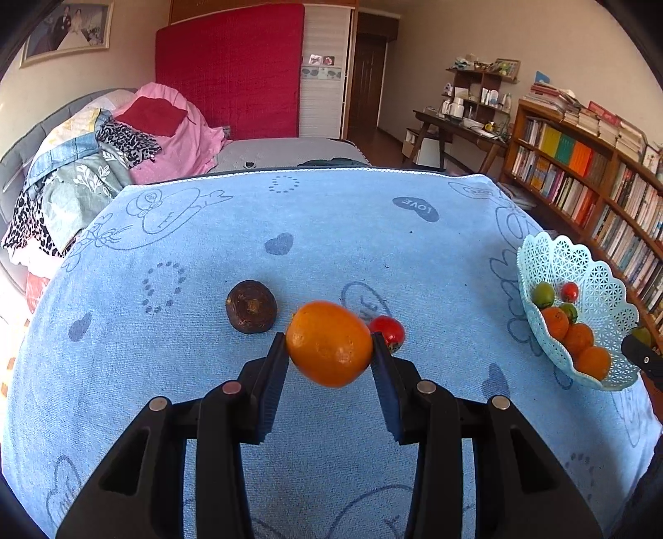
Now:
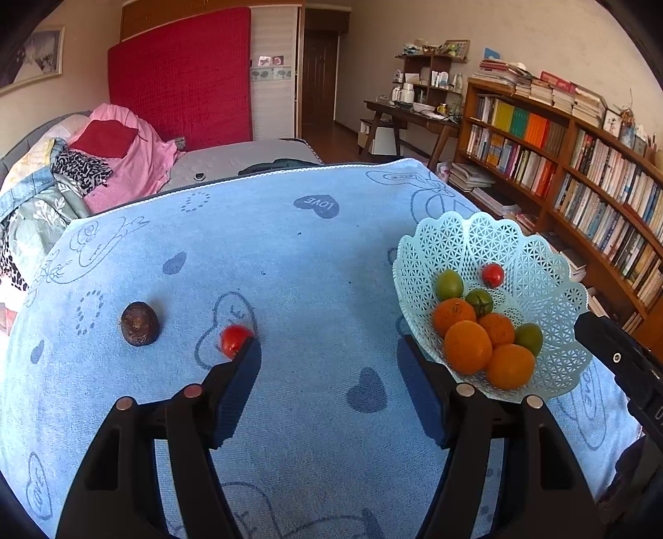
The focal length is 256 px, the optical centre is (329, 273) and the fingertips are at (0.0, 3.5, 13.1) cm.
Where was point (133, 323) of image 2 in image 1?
[247, 305]
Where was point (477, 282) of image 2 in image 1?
[557, 297]
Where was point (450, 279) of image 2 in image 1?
[546, 290]
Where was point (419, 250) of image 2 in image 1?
[523, 262]
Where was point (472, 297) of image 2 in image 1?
[563, 308]
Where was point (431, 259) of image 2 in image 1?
[528, 272]
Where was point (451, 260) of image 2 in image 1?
[540, 275]
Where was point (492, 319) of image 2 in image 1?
[580, 328]
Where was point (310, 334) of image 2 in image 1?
[443, 330]
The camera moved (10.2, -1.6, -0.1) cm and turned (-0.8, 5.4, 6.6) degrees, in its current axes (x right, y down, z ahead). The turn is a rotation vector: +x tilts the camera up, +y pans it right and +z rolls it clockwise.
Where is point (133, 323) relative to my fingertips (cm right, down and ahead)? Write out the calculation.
Match in image 1: (247, 305)
Lens distortion: too large to triangulate
Depth ≈ 17.6 cm
Right of the camera ≈ -17.5 cm
Down from the camera ≈ 4.5 cm
Offset = (right, down, depth) − fingertips = (-17.5, 4.5, 17.6) − (0.0, 3.5, 13.1) = (-17.5, 1.0, 4.5) cm
Between the fingers? no
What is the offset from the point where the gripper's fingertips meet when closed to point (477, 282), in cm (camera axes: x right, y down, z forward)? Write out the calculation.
Match in image 1: (557, 297)
Lens distortion: too large to triangulate
Depth ≈ 25.5 cm
Right of the camera ≈ 16.9 cm
Down from the camera ≈ 1.0 cm
Offset = (right, down, depth) − fingertips = (16.9, 1.0, 25.5) − (0.0, 3.5, 13.1) = (16.9, -2.5, 12.4) cm
Between the fingers? no
